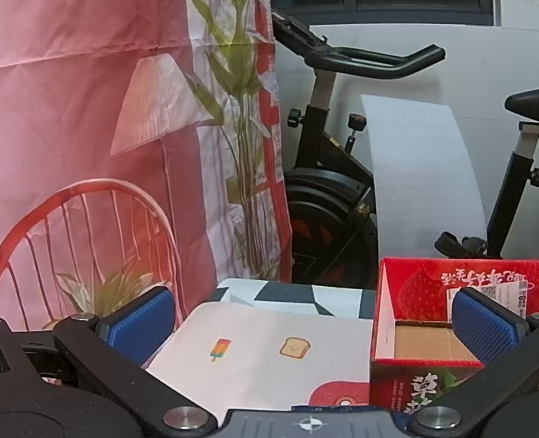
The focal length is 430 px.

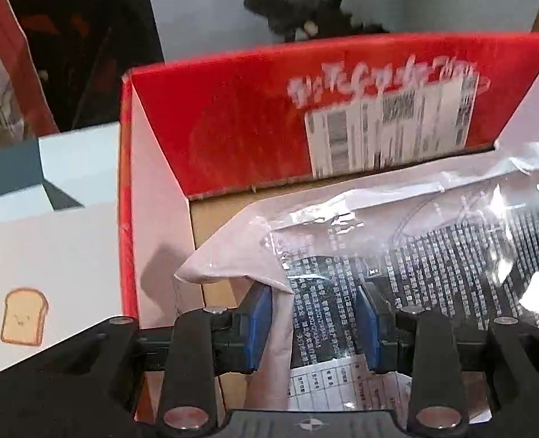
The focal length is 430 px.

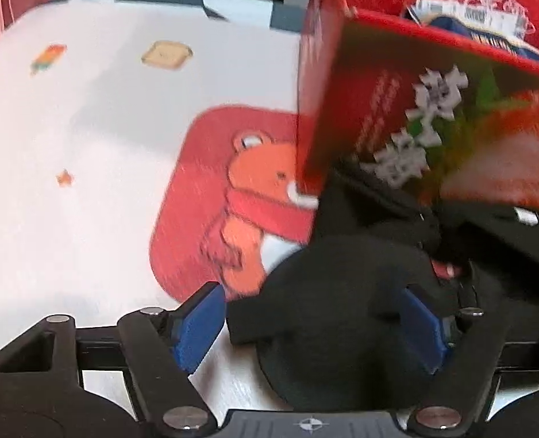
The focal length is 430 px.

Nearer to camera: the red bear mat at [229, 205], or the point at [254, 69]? The red bear mat at [229, 205]
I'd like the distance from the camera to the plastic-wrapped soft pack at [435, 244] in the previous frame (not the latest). Roughly 7 inches
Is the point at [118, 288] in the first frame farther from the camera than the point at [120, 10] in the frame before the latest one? Nope
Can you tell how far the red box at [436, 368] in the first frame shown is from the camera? Roughly 16 inches
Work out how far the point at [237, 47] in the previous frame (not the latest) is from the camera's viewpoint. Roughly 29 inches
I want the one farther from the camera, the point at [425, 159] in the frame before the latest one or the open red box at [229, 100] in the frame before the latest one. The point at [425, 159] in the frame before the latest one
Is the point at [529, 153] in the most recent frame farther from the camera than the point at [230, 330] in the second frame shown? Yep
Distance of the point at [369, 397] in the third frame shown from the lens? Roughly 7 inches
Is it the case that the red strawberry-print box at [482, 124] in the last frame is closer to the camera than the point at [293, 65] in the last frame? Yep
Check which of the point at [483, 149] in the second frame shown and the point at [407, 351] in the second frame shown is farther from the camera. The point at [483, 149] in the second frame shown
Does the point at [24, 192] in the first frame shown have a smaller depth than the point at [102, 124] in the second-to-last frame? Yep
